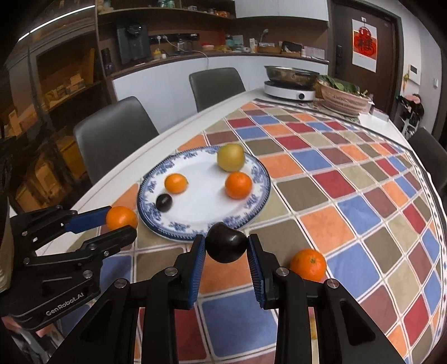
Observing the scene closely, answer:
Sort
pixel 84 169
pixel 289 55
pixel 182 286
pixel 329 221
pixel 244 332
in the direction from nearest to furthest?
pixel 182 286 → pixel 244 332 → pixel 329 221 → pixel 84 169 → pixel 289 55

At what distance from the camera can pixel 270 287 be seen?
7.0 cm

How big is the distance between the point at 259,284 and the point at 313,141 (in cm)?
39.9

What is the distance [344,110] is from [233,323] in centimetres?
75.8

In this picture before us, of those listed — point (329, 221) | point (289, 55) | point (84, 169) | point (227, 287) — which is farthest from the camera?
point (289, 55)

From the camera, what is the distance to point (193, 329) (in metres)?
0.133

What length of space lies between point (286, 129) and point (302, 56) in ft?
5.616

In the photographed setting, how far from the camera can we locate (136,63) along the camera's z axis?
893 millimetres

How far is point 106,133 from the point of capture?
0.593 m

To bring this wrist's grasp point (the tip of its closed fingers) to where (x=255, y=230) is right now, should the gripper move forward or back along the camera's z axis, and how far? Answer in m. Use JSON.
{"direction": "forward", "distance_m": 0.088}

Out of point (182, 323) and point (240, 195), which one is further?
point (240, 195)

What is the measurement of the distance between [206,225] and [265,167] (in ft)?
0.522

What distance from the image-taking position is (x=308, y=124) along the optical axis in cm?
45.0

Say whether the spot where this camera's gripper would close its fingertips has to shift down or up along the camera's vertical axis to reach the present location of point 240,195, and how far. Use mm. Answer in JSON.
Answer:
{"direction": "up", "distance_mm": 33}

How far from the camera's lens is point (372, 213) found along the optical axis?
0.209 metres

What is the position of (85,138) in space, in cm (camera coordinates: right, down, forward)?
(-60.8, -23.5, 52.8)

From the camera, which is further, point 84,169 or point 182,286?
point 84,169

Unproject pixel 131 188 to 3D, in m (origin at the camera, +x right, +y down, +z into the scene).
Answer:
(-0.182, -0.009, 0.294)

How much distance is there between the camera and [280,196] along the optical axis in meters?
0.255

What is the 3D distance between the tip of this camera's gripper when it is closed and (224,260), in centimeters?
1.8

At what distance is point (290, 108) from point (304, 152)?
0.326 meters

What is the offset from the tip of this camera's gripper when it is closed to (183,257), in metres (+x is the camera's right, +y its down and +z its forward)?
(-0.025, 0.001, -0.037)

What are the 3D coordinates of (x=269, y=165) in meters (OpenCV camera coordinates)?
(0.082, -0.051, 0.311)

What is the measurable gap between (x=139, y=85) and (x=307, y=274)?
41.51 inches

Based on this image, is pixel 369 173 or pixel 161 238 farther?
pixel 369 173

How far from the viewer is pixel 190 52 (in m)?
1.103

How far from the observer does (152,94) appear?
2.697ft
